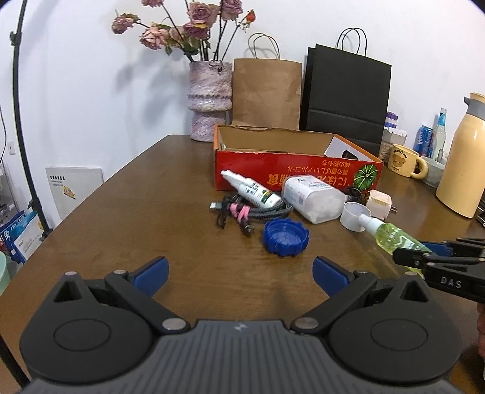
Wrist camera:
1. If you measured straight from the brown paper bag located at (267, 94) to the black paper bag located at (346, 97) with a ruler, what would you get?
Around 23.1cm
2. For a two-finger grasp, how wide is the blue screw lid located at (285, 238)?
Around 5.4cm
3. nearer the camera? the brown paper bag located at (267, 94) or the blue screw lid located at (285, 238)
The blue screw lid
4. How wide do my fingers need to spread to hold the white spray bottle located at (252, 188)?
Around 2.9cm
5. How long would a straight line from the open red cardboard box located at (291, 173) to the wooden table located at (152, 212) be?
Around 23.2cm
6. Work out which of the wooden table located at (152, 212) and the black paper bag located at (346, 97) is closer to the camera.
The wooden table
